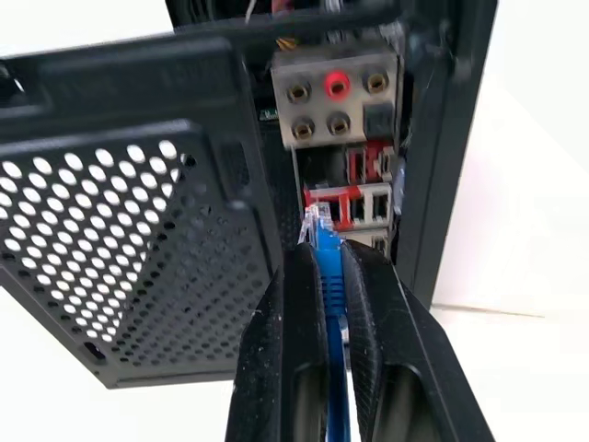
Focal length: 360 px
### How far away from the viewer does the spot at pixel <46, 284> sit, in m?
It's about 0.156 meters away.

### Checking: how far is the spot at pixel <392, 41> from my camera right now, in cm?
Roughly 10.3 centimeters from the viewpoint.

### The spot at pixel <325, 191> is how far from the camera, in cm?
The spot at pixel <325, 191> sits about 13.7 centimeters away.

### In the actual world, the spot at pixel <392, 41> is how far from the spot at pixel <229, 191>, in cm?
My estimate is 6.9 centimeters.

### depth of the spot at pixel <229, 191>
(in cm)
Around 12.6 centimeters.

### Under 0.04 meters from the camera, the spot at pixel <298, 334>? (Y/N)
N

